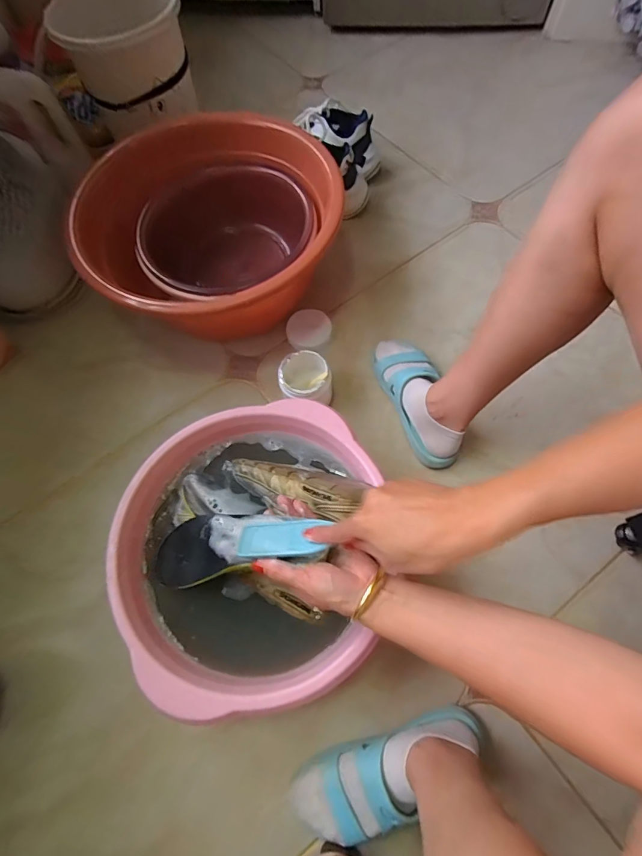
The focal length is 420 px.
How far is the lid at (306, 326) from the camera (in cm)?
79.2
